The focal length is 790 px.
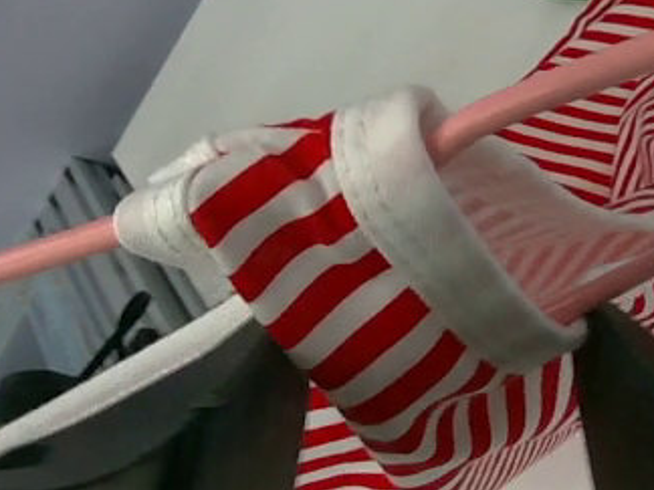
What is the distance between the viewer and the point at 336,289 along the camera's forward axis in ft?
0.37

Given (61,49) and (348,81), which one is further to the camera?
(61,49)

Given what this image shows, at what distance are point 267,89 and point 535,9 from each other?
219 mm

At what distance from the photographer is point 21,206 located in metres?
0.75

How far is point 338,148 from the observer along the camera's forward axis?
10.8 cm

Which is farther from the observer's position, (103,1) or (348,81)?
(103,1)

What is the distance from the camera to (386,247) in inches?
4.30

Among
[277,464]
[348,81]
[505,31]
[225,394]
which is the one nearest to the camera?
[225,394]

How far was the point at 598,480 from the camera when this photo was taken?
0.12 meters

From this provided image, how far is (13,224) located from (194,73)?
0.24 meters

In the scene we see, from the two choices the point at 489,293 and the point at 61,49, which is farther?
the point at 61,49

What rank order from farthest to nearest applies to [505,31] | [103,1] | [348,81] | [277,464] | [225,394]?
[103,1] → [348,81] → [505,31] → [277,464] → [225,394]

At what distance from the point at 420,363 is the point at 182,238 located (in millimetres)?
39

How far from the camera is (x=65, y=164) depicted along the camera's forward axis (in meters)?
0.74

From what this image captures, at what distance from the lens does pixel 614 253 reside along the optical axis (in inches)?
5.15

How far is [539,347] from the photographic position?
0.396ft

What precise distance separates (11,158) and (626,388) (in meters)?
0.69

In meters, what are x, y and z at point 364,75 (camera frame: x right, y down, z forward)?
(0.025, -0.108, 0.502)

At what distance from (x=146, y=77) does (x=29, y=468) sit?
67.9cm

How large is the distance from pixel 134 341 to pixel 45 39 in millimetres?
254

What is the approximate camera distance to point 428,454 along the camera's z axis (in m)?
0.13

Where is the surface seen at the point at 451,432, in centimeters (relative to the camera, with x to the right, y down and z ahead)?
(2.1, 3.1, 13.0)

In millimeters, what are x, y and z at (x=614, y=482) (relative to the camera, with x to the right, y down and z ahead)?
(42, 35, 111)
